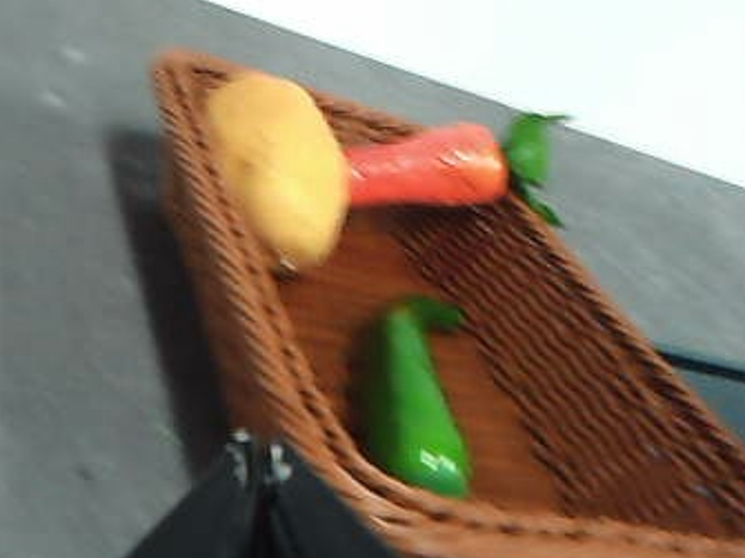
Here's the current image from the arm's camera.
Prompt: A robot computes the horizontal offset from the potato to the red-orange carrot in image pixels, with x increasing rightward. Is that offset negative or positive?
Response: positive

Prompt: In the camera's view, shifting the gripper which way, left or right, would narrow the sideways gap to the red-orange carrot?
Response: right

Prompt: Suppose the potato is rotated so it points at the green pepper at <412, 403>. Does it then point right or left in the camera's view?
Response: right

Prompt: When packing items in order from the camera's right side to its left side, would the gripper be packed after the green pepper at <412, 403>?
Response: yes

